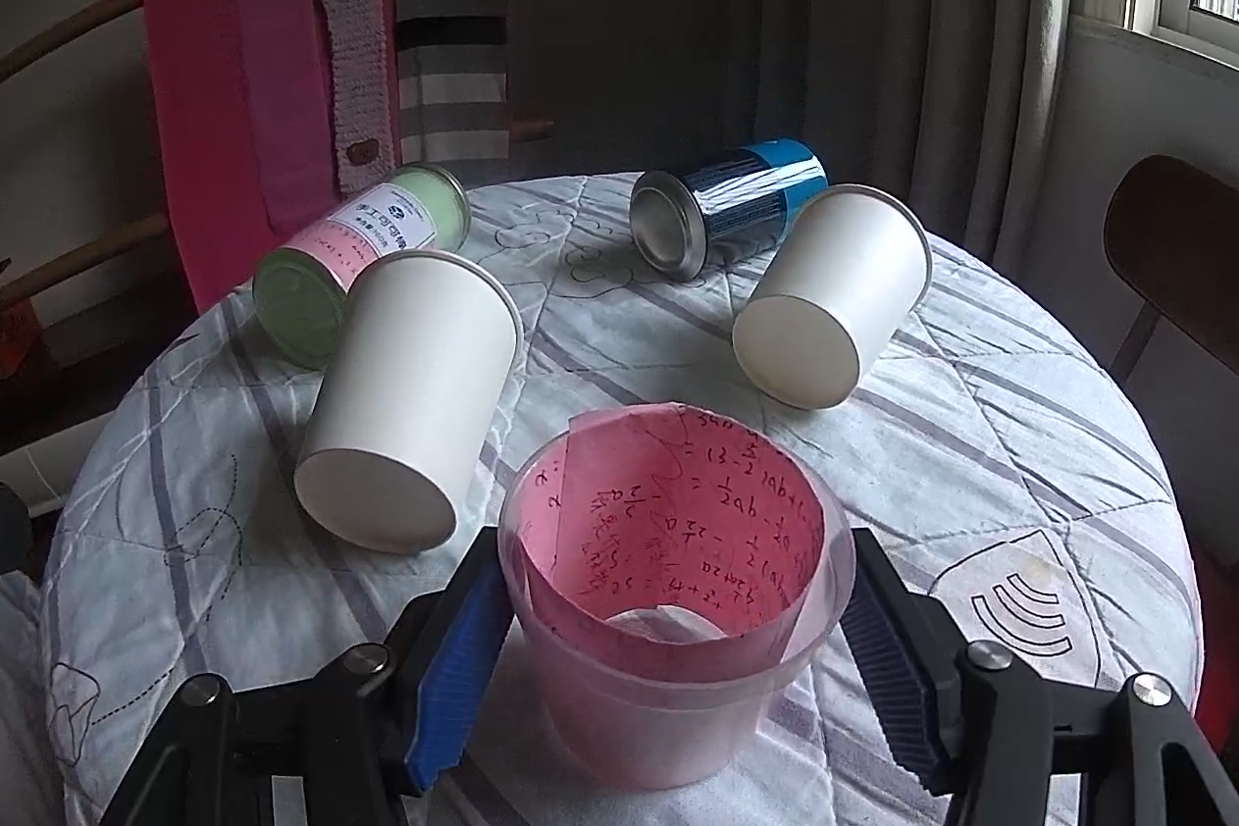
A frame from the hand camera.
> If this photo were flipped vertically, which side would the white paper cup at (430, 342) be on, left or right?
left
> Which side of the photo is the white paper cup on, right or left?
left
